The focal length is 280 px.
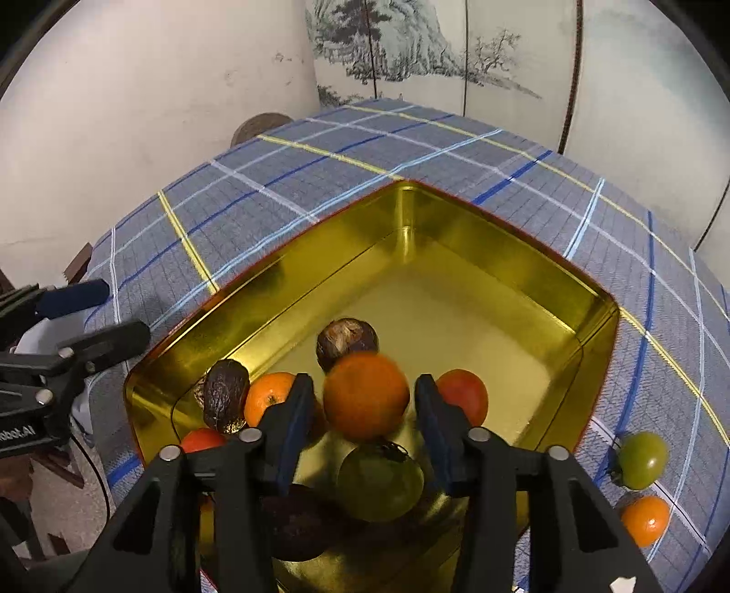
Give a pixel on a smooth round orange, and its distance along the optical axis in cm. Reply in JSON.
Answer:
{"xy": [366, 395], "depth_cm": 10.7}

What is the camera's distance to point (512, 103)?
61.2 cm

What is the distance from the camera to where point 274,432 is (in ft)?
0.254

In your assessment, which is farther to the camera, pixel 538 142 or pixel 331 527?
pixel 538 142

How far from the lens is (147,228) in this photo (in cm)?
30.0

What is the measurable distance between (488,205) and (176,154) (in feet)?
5.242

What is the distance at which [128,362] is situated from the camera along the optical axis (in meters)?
0.173

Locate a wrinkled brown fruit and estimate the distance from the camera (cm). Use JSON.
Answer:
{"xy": [346, 340], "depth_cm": 14.5}

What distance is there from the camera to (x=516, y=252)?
160mm

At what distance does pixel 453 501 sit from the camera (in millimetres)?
112

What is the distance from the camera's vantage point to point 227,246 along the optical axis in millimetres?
241

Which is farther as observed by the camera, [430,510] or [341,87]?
[341,87]

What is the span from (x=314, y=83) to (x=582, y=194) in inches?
68.40

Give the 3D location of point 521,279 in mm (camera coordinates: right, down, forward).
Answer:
(108, -21, 169)

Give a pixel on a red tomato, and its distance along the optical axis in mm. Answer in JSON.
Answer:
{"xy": [464, 395], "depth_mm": 118}

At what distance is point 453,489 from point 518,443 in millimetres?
89

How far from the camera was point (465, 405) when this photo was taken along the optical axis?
0.116 metres

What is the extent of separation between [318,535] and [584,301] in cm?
19.1

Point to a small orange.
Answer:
(645, 520)

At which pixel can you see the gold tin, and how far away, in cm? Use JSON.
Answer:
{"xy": [457, 219], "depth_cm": 18.0}

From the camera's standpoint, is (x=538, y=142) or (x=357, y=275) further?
(x=538, y=142)

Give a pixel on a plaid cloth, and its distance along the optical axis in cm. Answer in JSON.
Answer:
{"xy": [318, 183], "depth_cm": 29.1}

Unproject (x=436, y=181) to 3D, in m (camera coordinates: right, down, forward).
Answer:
(0.080, -0.140, 0.276)
